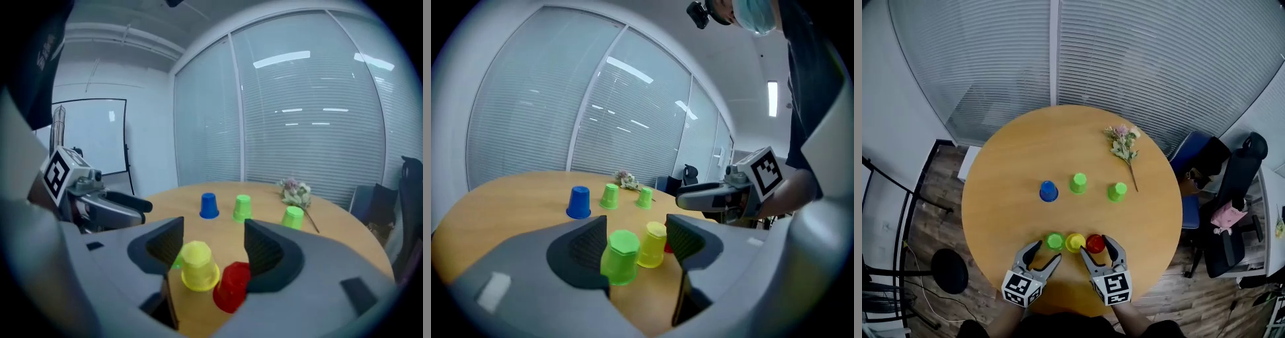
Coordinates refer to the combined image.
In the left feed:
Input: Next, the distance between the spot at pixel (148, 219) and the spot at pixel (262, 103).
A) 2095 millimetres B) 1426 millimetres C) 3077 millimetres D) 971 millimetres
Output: D
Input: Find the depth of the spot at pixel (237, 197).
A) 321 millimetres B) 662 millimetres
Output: A
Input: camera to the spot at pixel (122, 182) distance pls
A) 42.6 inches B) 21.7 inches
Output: A
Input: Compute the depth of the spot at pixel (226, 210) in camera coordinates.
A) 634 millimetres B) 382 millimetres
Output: B
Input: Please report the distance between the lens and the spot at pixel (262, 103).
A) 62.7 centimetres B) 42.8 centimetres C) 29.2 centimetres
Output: A
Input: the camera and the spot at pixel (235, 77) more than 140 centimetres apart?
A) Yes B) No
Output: B
